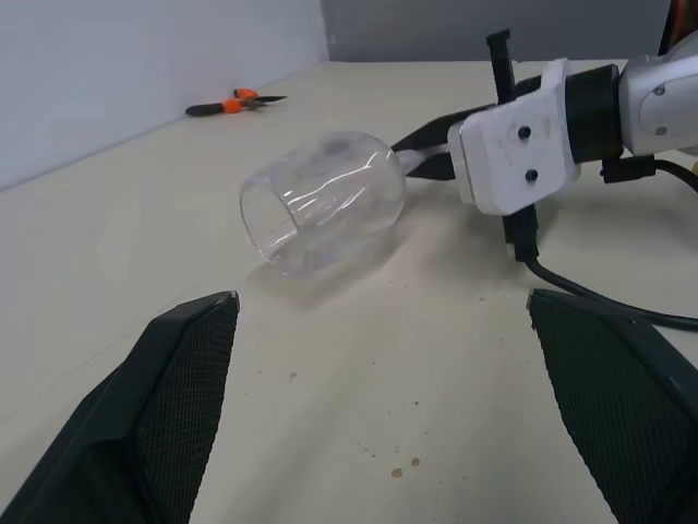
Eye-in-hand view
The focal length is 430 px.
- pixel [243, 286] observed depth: 0.260 m
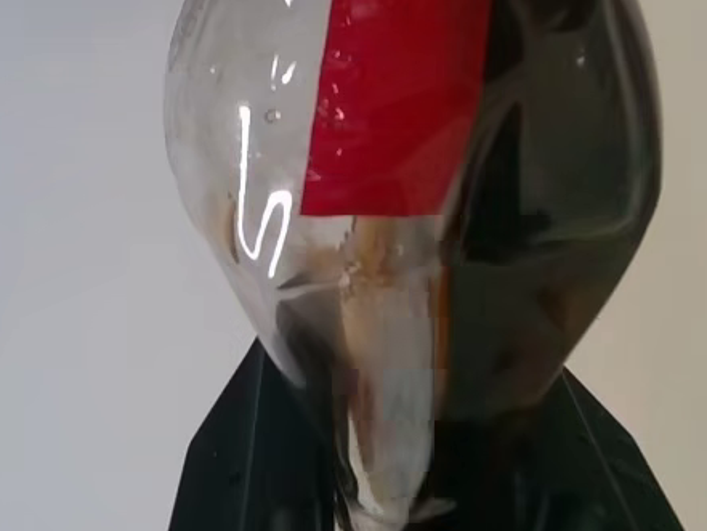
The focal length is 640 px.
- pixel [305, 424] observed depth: 0.069 m
